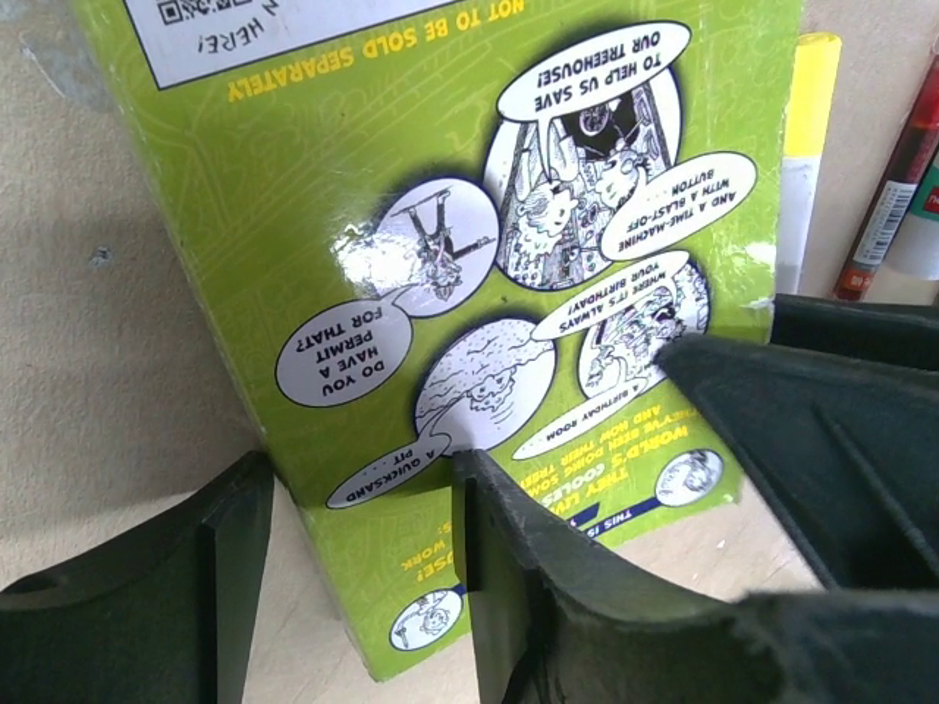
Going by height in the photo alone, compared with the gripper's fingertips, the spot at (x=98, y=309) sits higher.
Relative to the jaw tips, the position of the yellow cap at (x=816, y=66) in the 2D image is higher.
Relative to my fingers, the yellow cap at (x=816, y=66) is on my right.
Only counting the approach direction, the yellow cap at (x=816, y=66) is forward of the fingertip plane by 3.3 inches.
